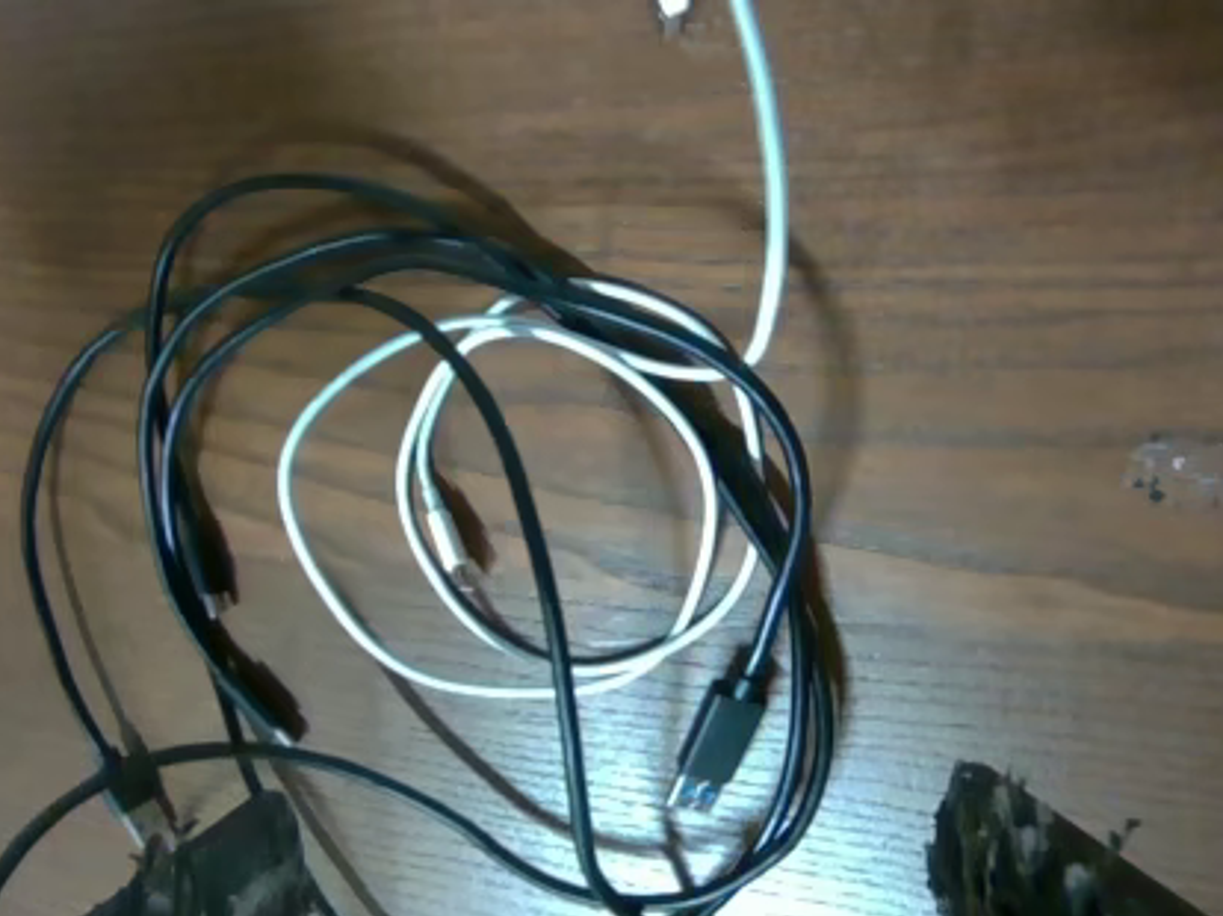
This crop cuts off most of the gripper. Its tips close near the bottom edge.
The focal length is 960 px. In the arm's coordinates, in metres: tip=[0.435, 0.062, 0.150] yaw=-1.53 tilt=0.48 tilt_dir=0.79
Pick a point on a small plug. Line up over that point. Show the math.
Small plug: pixel (728, 719)
Where the gripper would land: (799, 617)
Offset right in the picture ~ -0.017 m
Offset up in the picture ~ -0.027 m
Picture right, in the arm's axes = (cos(yaw), sin(yaw)) = (cos(-1.53), sin(-1.53)) = (0.041, -0.999)
Picture up, in the arm's axes = (-sin(yaw), cos(yaw)) = (0.999, 0.041)
Move = offset right * picture right + offset up * picture up = -0.017 * (0.041, -0.999) + (-0.027) * (0.999, 0.041) = (-0.028, 0.016) m
Target = tip + move = (0.435, 0.062) + (-0.028, 0.016) = (0.407, 0.078) m
Length of the move = sqrt((-0.028)**2 + 0.016**2) = 0.032 m
Lined up before the move (within 0.02 m)? 0.032 >= 0.02, so no
